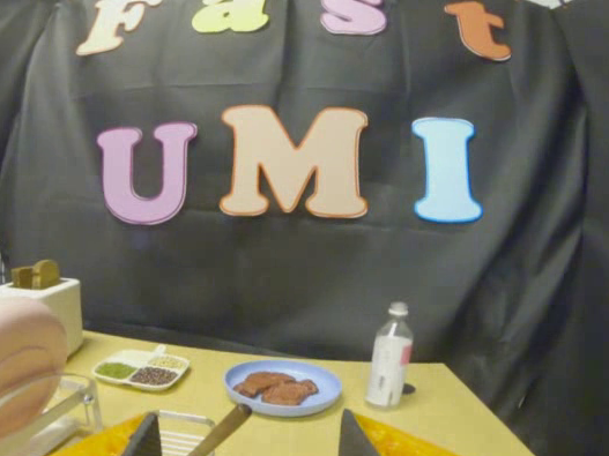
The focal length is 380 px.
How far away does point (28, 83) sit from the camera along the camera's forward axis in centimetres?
90.6

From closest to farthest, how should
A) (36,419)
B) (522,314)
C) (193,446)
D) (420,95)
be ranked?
(36,419), (193,446), (522,314), (420,95)

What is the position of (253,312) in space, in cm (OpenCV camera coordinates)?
(-12.6, 24.2, 92.2)

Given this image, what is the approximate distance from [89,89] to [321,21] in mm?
720

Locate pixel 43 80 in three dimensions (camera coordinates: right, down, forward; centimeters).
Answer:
(-80.3, -58.5, 91.4)

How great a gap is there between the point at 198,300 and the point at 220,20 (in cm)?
94.7

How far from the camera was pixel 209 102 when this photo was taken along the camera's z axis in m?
0.946

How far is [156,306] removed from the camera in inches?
36.55

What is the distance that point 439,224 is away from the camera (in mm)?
877

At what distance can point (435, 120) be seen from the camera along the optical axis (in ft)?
2.950

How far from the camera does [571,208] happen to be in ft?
2.592

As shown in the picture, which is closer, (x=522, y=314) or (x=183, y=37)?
(x=522, y=314)

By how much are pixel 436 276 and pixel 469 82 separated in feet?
1.997

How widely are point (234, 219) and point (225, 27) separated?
2.205 feet

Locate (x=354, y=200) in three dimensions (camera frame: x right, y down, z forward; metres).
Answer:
(0.121, -0.079, 0.912)

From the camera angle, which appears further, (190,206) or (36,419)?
(190,206)

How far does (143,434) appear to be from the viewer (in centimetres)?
10.4

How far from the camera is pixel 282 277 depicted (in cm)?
91.8

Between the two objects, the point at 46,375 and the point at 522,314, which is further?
the point at 522,314

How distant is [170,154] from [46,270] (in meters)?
0.480

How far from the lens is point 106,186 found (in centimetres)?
94.0

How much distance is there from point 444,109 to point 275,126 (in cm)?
44.3

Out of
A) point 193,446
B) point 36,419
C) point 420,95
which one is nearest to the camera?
point 36,419
